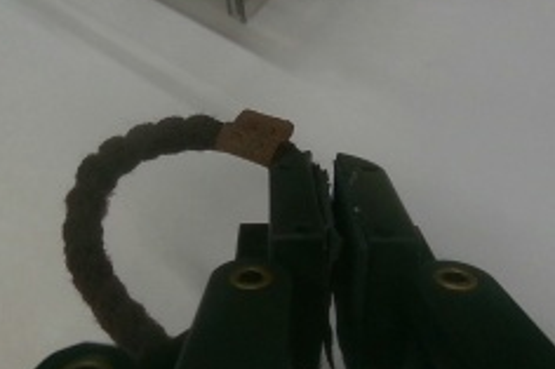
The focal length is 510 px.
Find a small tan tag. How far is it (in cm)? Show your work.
Position in the image: (252, 135)
Edge pixels: (223, 125), (281, 145)
Apparent size = sqrt((281 - 223)^2 + (145 - 125)^2) = 61 px
True size: about 1.2 cm
Depth = focal length * true size / apparent size = 510 * 1.2 / 61 = 10.0 cm
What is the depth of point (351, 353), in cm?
8.2
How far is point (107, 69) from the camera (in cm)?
23.1
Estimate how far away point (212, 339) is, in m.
0.061
